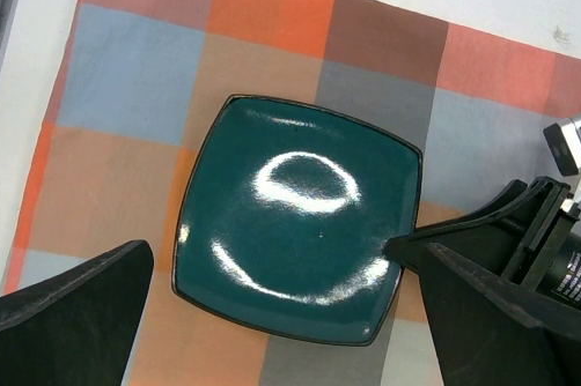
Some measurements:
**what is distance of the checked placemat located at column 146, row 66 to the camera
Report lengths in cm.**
37.8 cm

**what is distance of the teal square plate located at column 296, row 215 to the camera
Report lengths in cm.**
36.4 cm

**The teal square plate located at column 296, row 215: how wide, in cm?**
16.4 cm

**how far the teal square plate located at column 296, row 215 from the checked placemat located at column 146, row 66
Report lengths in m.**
0.178 m

